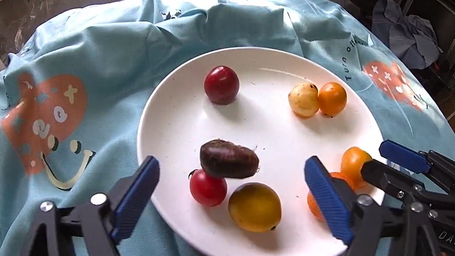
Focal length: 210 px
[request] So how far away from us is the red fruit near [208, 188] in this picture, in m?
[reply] 0.144 m.
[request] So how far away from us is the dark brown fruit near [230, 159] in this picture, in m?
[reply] 0.126 m.
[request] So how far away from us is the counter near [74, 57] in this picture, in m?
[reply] 0.188 m.
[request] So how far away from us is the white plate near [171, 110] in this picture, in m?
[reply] 0.204 m.
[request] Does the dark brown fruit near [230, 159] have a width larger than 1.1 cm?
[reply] yes
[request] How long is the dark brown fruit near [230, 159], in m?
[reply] About 0.039 m, I think.
